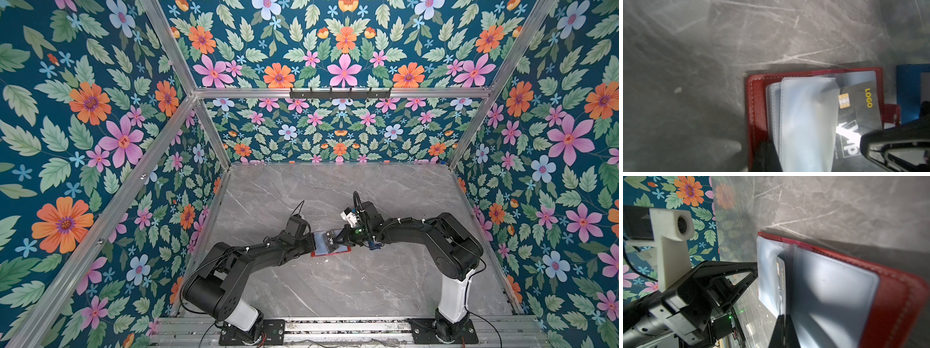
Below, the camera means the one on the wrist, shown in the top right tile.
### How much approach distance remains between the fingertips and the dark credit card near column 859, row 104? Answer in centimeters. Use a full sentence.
Only counting the approach direction, the dark credit card near column 859, row 104 is forward of the fingertip plane by 3.7 centimeters.

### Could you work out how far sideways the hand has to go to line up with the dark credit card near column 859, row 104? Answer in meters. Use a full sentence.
To line the gripper up with the dark credit card near column 859, row 104, it needs to move 0.087 meters right.

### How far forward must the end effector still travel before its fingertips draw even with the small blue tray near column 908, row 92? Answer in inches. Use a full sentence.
Along where the gripper points, the separation between its tips and the small blue tray near column 908, row 92 is 3.8 inches.

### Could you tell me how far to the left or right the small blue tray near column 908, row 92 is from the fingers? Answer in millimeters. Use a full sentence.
Seen from the wrist camera, the small blue tray near column 908, row 92 is offset from the fingertips by 202 millimeters right.

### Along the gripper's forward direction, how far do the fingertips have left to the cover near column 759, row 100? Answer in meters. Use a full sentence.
Along the gripper's pointing direction, the cover near column 759, row 100 lies ahead of the fingertips by 0.013 meters.

